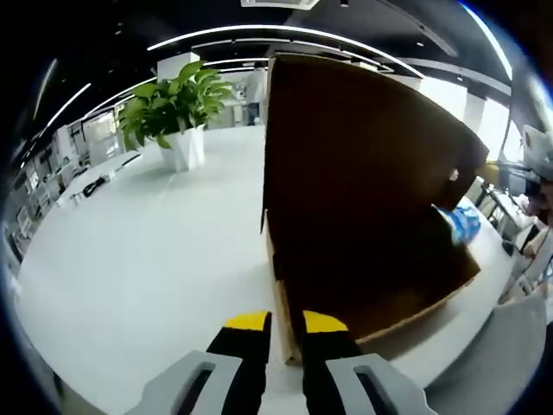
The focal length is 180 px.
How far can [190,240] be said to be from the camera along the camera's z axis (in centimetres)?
28.6

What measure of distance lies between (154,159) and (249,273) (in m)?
0.695

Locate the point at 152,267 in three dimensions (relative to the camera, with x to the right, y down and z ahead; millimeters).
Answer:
(-218, 64, 236)

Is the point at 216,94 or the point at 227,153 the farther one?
the point at 227,153

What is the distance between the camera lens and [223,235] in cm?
30.0

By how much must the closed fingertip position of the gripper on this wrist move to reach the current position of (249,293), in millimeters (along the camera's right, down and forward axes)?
(-46, 35, 103)

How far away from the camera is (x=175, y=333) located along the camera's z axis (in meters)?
0.171

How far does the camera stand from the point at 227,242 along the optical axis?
0.950 feet

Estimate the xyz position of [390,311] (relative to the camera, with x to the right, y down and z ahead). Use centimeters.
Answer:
(13.4, 10.6, 18.9)

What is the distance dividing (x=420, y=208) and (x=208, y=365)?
0.329m

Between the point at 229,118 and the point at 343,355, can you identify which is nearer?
the point at 343,355

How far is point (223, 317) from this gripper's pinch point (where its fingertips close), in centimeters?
12.2

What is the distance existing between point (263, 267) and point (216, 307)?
0.292ft

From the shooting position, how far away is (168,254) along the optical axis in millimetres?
259

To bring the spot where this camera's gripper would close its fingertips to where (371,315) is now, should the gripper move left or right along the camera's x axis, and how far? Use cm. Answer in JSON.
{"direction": "right", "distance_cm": 10.6}

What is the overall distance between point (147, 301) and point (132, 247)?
13.3 centimetres

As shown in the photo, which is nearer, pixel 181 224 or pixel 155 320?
pixel 155 320

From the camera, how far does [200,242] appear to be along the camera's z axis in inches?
11.21

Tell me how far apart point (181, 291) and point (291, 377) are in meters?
0.181

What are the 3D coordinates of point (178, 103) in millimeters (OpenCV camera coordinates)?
(-281, -325, 332)

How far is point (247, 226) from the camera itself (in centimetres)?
31.8

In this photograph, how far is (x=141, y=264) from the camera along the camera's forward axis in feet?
0.777

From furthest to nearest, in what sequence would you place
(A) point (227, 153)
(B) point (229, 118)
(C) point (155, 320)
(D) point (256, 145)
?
(B) point (229, 118), (D) point (256, 145), (A) point (227, 153), (C) point (155, 320)

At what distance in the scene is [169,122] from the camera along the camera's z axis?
34.8 centimetres

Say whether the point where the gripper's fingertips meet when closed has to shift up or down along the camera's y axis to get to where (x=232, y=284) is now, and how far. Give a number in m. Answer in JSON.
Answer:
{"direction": "down", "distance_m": 0.026}

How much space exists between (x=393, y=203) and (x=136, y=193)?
0.618m

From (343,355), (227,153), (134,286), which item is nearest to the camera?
(343,355)
